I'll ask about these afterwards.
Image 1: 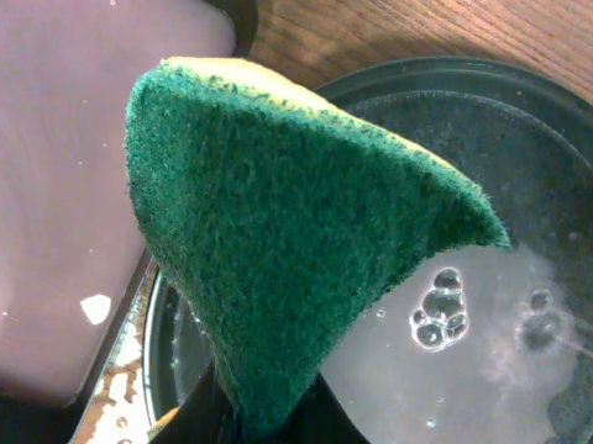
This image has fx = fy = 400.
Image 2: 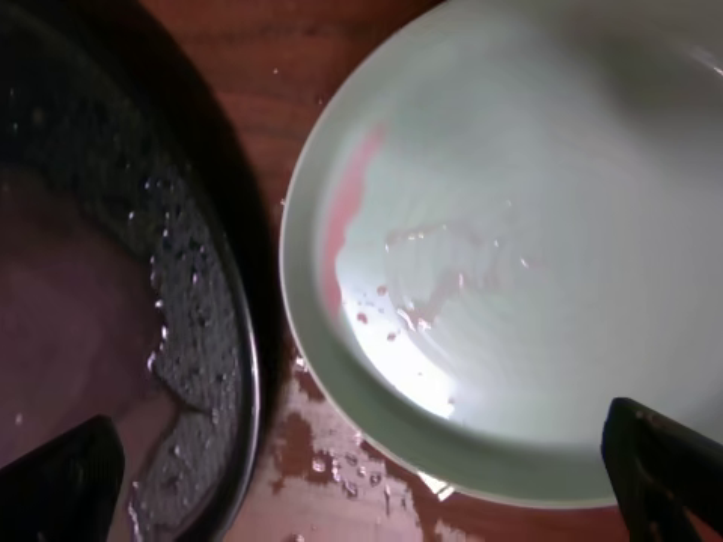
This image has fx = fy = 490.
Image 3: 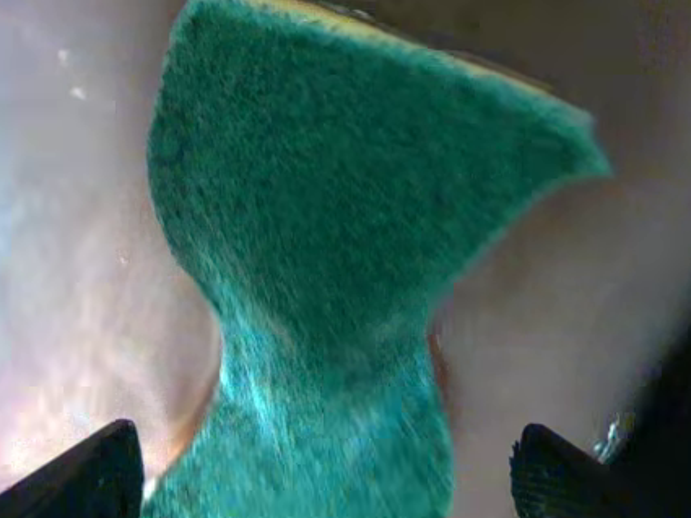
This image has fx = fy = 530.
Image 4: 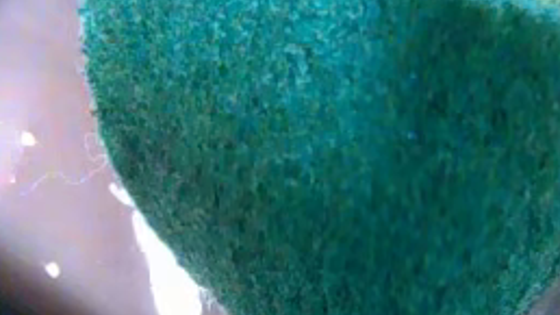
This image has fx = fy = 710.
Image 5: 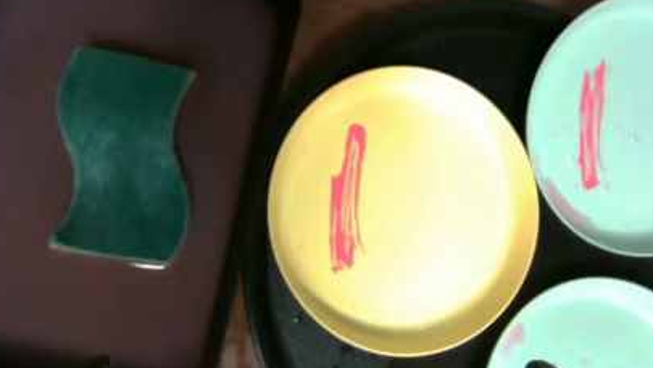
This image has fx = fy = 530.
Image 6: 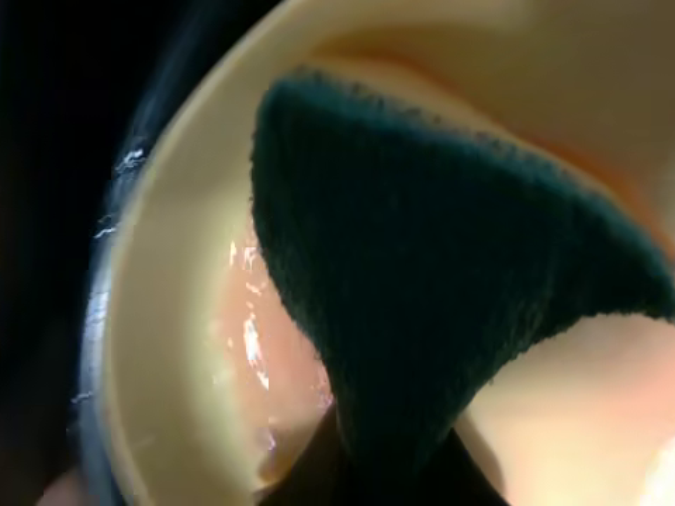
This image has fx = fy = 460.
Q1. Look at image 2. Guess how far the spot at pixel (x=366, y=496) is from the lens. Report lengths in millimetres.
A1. Approximately 243 millimeters.

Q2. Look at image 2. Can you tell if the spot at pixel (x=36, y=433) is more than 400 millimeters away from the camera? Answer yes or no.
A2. no

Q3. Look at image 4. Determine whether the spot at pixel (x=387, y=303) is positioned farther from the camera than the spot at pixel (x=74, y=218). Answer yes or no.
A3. no

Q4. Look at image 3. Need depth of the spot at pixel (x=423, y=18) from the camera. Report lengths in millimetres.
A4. That's 98 millimeters.

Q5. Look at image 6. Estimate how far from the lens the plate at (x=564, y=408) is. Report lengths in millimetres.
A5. Maybe 96 millimeters.

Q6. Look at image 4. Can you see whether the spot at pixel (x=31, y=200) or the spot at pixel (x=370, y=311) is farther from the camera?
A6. I think the spot at pixel (x=31, y=200).

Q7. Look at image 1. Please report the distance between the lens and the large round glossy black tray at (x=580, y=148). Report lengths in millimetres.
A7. Approximately 276 millimeters.

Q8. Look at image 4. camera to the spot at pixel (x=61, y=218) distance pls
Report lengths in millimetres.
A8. 239 millimeters, roughly.

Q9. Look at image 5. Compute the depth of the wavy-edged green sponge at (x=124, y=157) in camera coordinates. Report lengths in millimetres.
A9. It's roughly 292 millimeters from the lens.

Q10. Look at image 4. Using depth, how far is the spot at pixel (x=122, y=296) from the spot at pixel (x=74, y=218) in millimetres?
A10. The distance is about 31 millimeters.

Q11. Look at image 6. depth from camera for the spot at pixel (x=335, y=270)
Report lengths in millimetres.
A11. That's 70 millimeters.

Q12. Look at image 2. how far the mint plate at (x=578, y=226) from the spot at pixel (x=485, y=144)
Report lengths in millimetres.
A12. Best guess: 47 millimeters.

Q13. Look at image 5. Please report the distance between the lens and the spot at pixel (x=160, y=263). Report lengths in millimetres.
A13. Its depth is about 295 millimeters.

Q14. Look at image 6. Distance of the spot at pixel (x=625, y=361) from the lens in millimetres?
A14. Approximately 90 millimeters.

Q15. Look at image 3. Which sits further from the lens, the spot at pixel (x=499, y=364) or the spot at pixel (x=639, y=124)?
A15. The spot at pixel (x=499, y=364) sits farther back.

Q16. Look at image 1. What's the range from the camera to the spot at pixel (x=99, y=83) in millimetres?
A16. It's roughly 210 millimeters from the lens.

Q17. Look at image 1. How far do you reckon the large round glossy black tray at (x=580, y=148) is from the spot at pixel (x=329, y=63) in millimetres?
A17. Roughly 175 millimeters.

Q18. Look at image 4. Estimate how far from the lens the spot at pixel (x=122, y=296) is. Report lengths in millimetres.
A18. It's 243 millimeters away.

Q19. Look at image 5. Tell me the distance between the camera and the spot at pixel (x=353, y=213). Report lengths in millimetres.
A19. Somewhere near 345 millimeters.

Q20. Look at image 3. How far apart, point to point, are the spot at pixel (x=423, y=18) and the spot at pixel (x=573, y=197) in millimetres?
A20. Roughly 46 millimeters in a straight line.

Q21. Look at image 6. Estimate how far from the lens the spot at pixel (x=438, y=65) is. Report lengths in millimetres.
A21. Its depth is about 72 millimeters.

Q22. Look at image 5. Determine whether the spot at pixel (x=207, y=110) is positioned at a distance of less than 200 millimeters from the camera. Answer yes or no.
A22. no

